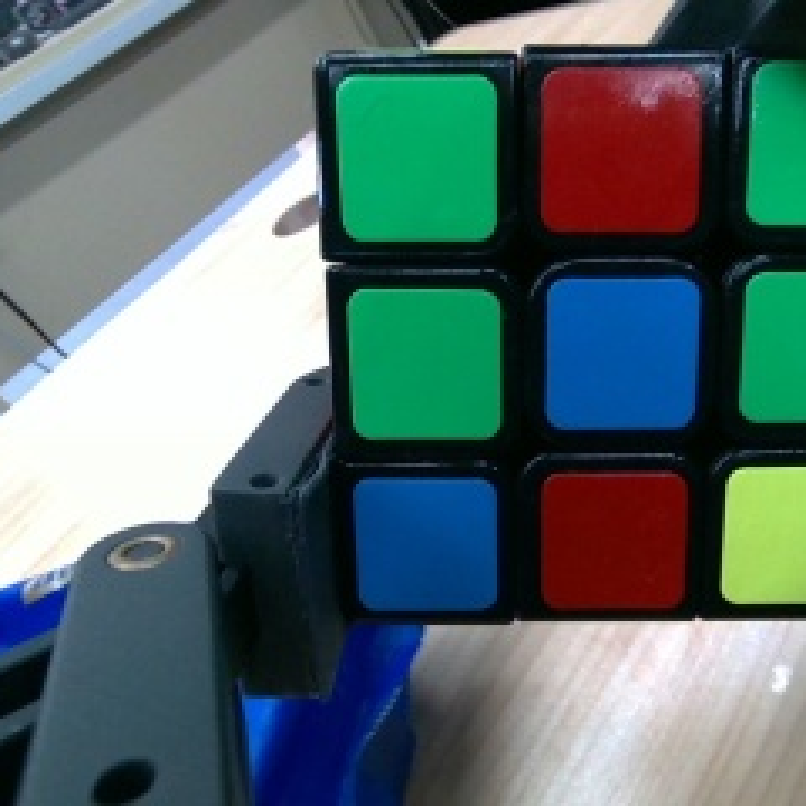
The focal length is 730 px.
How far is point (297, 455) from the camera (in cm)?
7.8
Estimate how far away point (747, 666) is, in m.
0.159
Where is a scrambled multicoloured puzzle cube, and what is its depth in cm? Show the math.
Position in the image: (622, 213)
Edges: (615, 47), (622, 615)
Size in pixels = √((622 − 615)² + (615 − 47)²) = 568 px
True size ≈ 5.8 cm
Distance = focal length × true size ÷ size in pixels = 730 × 5.8 ÷ 568 = 7.5 cm
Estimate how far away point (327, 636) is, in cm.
7.9
